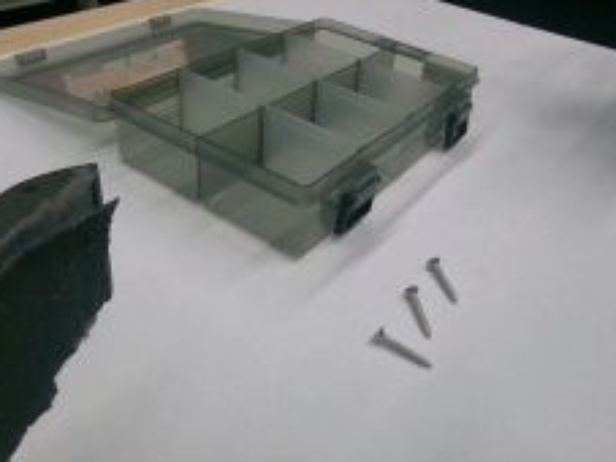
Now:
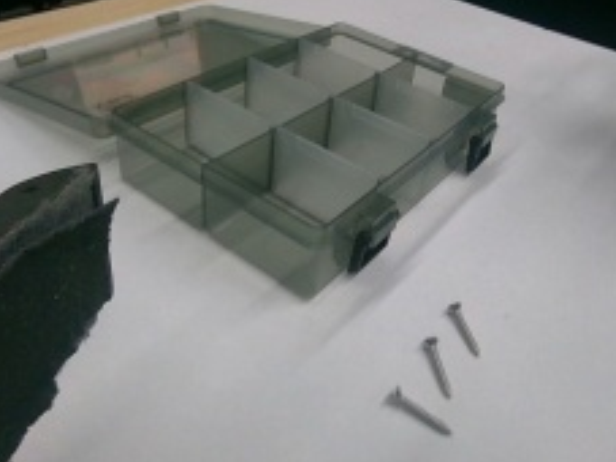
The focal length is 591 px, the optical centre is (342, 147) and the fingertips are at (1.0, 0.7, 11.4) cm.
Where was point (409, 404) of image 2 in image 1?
[392, 342]
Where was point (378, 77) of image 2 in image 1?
[360, 63]
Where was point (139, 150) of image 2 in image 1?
[140, 131]
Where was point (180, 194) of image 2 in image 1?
[178, 172]
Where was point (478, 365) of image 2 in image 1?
[457, 310]
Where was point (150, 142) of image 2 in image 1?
[150, 122]
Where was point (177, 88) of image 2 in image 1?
[172, 74]
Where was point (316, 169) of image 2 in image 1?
[303, 142]
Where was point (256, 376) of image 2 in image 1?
[250, 323]
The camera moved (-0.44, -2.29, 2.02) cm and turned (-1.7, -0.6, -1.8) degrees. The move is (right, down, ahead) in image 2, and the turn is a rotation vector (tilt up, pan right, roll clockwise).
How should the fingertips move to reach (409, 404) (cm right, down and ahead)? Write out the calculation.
In image 1: (392, 342)
Lens distortion: small
Without the rotation = (392, 342) rotated by (1.7, 0.6, 1.8) degrees = (392, 324)
Shift in y = 324 - 404 = -80 px
Pixels from centre = 324 - 147 = 177 px
Depth = (focal length * move down - pixels from centre * move ahead) / shift = (591 * (-2.29) - 177 * 2.02) / (-80) = (-1353.39 - 357.54) / (-80) = -1710.93 / (-80) = 21.4 cm
Right of the camera = (x - centre x) * depth / focal length = (409 - 342) * 21.4 / 591 = 2.4 cm
Down from the camera = (y - centre y) * depth / focal length = (404 - 147) * 21.4 / 591 = 9.3 cm
From the fingertips = (right, down, depth) - fingertips = (2.4, 9.3, 21.4) - (1.0, 0.7, 11.4) = (1.4, 8.6, 10.0) cm
Would the fingertips close on that exact spot? no
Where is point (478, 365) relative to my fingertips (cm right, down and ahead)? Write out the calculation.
In image 1: (457, 310)
Lens distortion: small
Without the rotation = (457, 310) rotated by (1.7, 0.6, 1.8) degrees = (458, 295)
Shift in y = 295 - 365 = -70 px
Pixels from centre = 295 - 147 = 148 px
Depth = (focal length * move down - pixels from centre * move ahead) / shift = (591 * (-2.29) - 148 * 2.02) / (-70) = (-1353.39 - 298.96) / (-70) = -1652.35 / (-70) = 23.6 cm
Right of the camera = (x - centre x) * depth / focal length = (478 - 342) * 23.6 / 591 = 5.4 cm
Down from the camera = (y - centre y) * depth / focal length = (365 - 147) * 23.6 / 591 = 8.7 cm
From the fingertips = (right, down, depth) - fingertips = (5.4, 8.7, 23.6) - (1.0, 0.7, 11.4) = (4.4, 8.0, 12.2) cm
Would the fingertips close on that exact spot? no
